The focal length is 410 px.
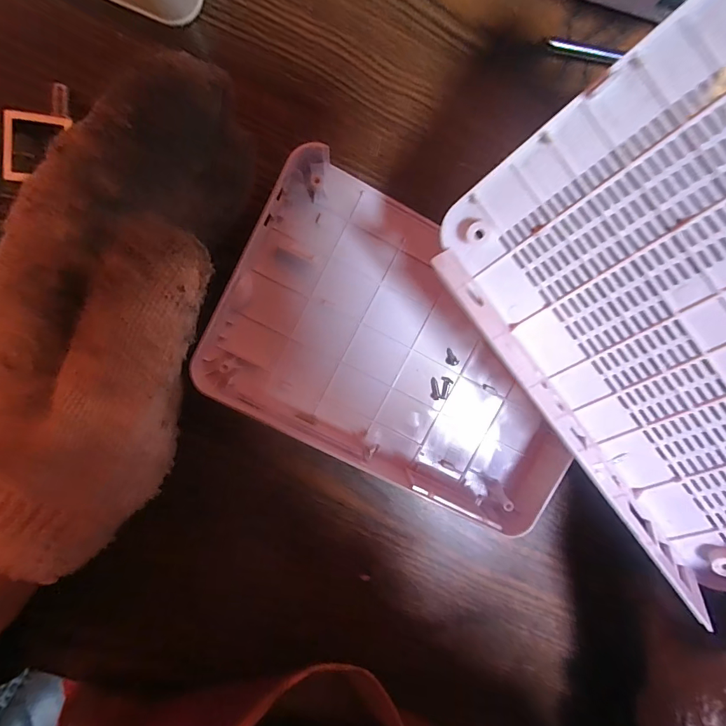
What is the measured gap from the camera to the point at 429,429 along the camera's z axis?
8.49 inches

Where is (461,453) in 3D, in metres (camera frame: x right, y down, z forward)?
(0.052, 0.048, 0.216)

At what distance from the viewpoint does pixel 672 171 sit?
120mm

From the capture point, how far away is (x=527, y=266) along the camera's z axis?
0.479ft

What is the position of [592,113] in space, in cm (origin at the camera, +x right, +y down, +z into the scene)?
(6.9, -7.5, 12.2)

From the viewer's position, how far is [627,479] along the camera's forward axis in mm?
158

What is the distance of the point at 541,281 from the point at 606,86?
5.8cm

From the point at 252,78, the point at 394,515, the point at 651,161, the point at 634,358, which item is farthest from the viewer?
the point at 394,515

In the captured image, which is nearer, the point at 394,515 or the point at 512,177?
the point at 512,177

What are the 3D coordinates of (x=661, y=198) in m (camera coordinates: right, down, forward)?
(0.090, -0.049, 0.123)

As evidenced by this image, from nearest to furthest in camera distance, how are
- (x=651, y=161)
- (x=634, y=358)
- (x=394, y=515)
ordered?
1. (x=651, y=161)
2. (x=634, y=358)
3. (x=394, y=515)

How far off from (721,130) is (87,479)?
20.2 centimetres

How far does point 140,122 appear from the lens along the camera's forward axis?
0.354 feet

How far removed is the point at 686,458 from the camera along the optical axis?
0.482 ft

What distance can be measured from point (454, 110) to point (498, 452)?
6.80 inches

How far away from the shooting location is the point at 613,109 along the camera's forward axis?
0.395 ft

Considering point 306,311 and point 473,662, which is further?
point 473,662

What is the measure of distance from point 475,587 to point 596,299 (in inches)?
6.89

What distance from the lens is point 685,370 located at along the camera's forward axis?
137mm

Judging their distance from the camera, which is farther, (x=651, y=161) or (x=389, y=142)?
(x=389, y=142)

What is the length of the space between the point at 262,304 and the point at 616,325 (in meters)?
0.15

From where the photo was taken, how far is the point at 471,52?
19.1cm

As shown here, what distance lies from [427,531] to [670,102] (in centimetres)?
20.6
